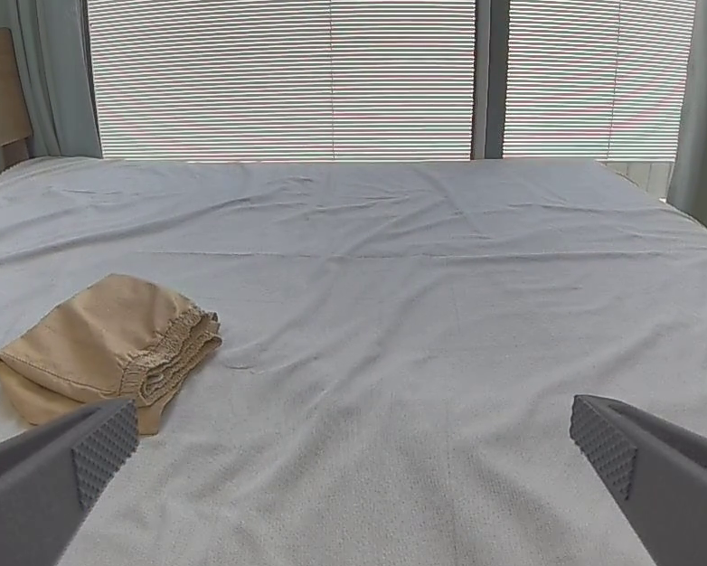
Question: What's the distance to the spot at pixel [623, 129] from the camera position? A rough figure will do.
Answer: Approximately 1.4 m

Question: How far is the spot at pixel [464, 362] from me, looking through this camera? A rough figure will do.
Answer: Approximately 0.6 m

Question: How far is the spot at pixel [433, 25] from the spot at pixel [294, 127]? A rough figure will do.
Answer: Approximately 0.6 m

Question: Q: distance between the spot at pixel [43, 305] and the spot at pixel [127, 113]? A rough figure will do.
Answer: Approximately 1.0 m

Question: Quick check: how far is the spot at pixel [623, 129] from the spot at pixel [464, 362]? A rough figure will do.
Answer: Approximately 1.3 m

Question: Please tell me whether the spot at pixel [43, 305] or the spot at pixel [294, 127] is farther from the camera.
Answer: The spot at pixel [294, 127]

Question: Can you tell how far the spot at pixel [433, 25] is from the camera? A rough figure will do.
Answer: Approximately 1.4 m

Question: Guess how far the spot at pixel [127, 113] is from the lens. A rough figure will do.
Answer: Approximately 1.5 m

